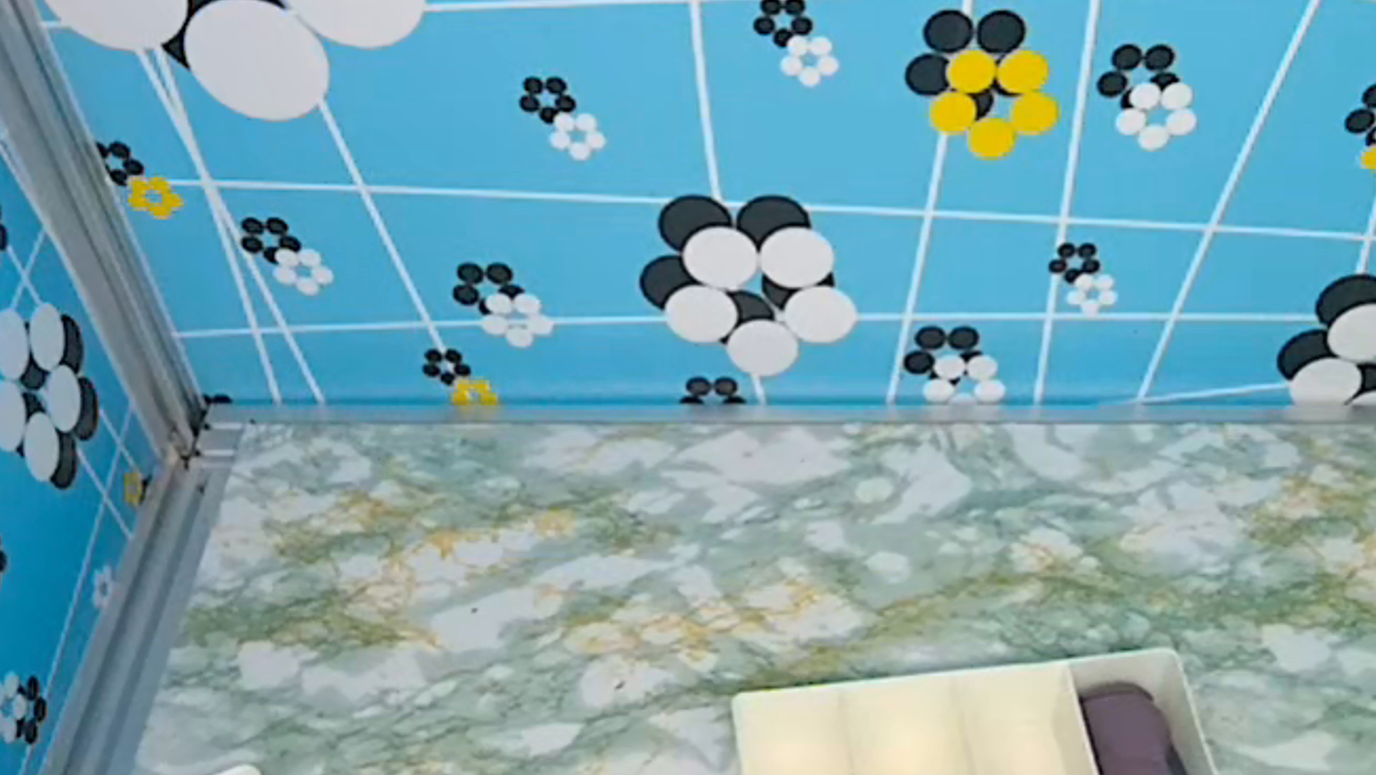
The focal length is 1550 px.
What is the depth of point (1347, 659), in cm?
108.2
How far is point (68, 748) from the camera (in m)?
1.096
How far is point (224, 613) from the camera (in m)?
1.105
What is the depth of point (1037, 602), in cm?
111.6
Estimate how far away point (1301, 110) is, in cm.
106.1
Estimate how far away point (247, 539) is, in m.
1.149
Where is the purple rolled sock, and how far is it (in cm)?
(1134, 746), 97.0 cm
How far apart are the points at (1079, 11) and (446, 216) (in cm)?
47.1
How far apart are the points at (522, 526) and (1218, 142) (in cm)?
57.3
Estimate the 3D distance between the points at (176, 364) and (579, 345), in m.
0.316
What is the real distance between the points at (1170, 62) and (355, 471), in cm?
66.6
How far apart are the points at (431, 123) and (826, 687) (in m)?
0.472
